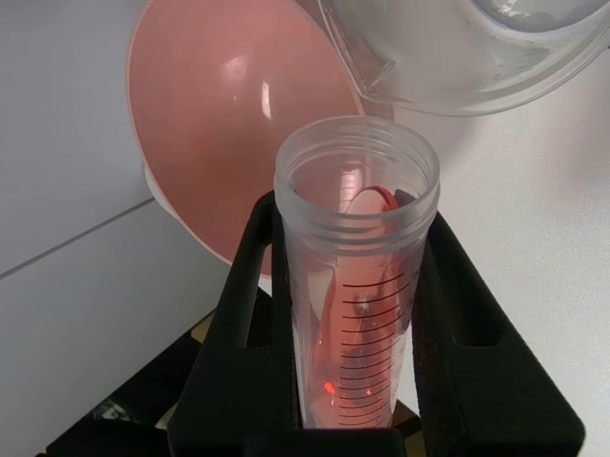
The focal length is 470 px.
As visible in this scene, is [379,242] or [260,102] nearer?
[379,242]

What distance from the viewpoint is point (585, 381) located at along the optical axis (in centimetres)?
25.7

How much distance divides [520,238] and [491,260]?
0.072 ft

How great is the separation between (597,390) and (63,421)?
599 mm

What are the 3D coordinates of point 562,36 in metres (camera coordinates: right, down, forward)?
(0.106, -0.080, 0.189)

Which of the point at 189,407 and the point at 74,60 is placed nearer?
the point at 189,407

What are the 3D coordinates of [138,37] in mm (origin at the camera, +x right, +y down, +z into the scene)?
(-82, -94, 226)

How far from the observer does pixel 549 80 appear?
0.106 metres

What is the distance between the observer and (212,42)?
0.246 m

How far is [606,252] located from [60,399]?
22.69 inches

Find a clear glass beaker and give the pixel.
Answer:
(484, 36)

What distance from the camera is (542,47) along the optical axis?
0.639 feet

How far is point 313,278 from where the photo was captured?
0.104m

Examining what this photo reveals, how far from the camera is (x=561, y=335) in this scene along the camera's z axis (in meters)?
0.253

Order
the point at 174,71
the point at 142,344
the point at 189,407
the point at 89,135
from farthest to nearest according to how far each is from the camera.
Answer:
the point at 142,344 → the point at 89,135 → the point at 174,71 → the point at 189,407

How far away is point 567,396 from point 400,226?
240 mm

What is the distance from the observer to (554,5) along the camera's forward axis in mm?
185

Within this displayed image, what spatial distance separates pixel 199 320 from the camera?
2.622 feet
